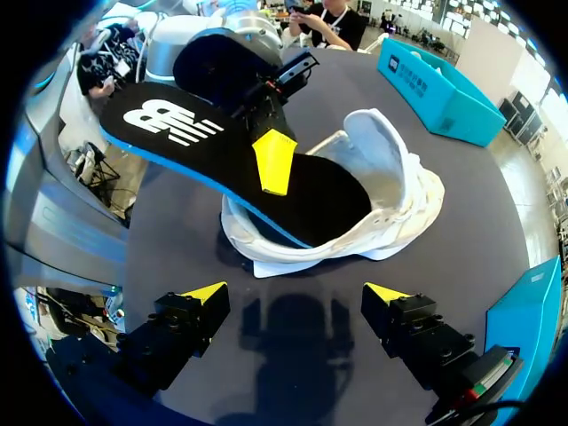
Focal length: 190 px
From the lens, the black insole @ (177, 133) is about 2.8in away.
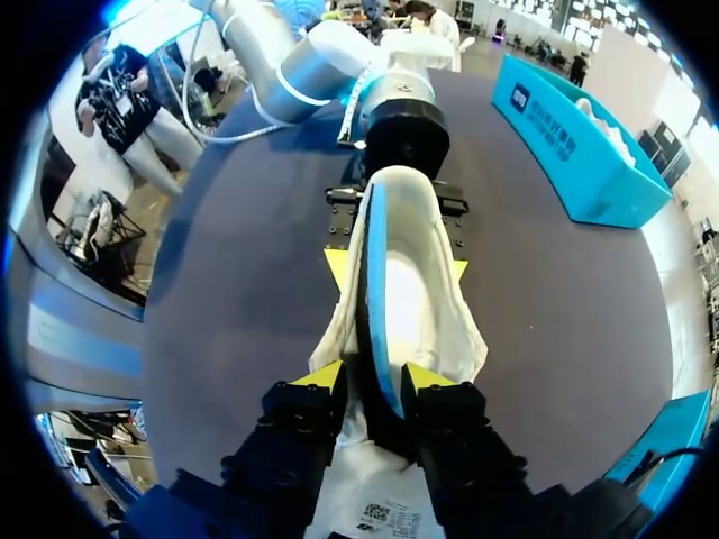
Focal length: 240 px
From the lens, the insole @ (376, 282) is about 4.4in away.
